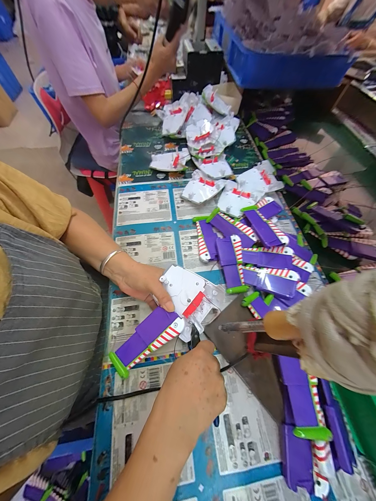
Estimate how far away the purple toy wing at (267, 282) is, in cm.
33.4
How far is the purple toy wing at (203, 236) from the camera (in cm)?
39.2
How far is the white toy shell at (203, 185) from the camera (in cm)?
45.7
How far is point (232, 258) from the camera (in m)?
0.339
